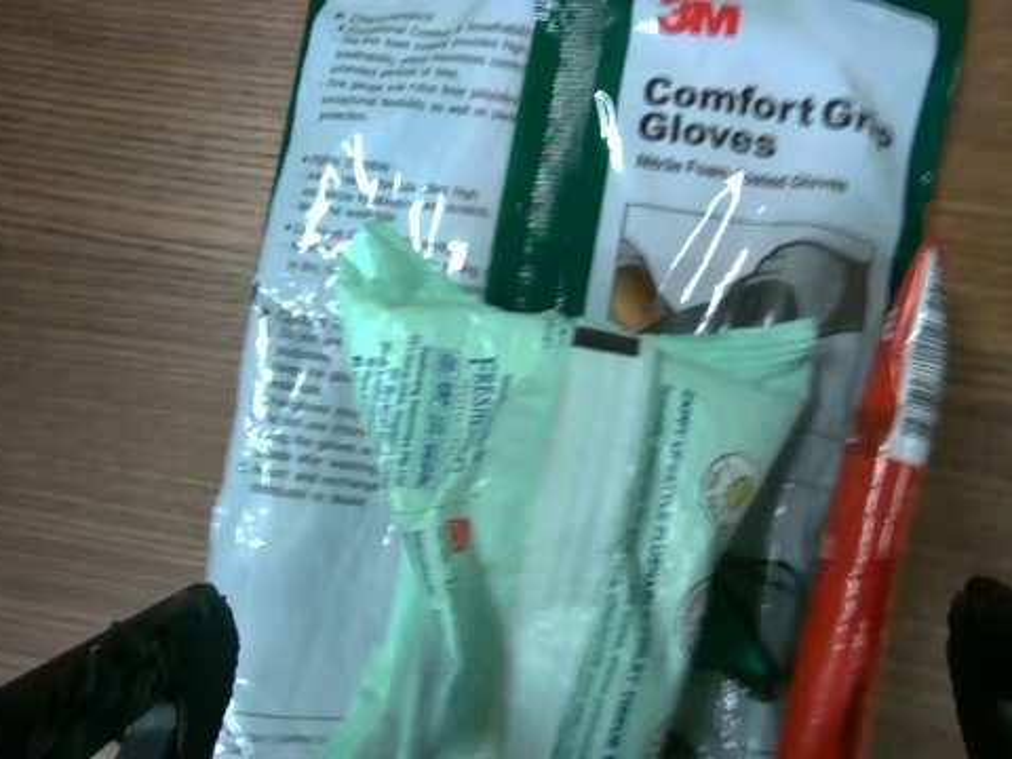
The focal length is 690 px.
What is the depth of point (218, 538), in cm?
13.8
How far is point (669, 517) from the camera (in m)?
0.102
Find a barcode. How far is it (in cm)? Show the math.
Position in the image: (922, 370)
Endpoints: (907, 461), (941, 280)
Size in pixels = sqrt((941 - 907)^2 + (461 - 280)^2) = 184 px
True size: about 2.9 cm
Depth = focal length * true size / size in pixels = 690 * 2.9 / 184 = 10.9 cm
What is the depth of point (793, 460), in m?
0.120
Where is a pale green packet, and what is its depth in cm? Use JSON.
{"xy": [576, 439], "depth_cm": 10.1}
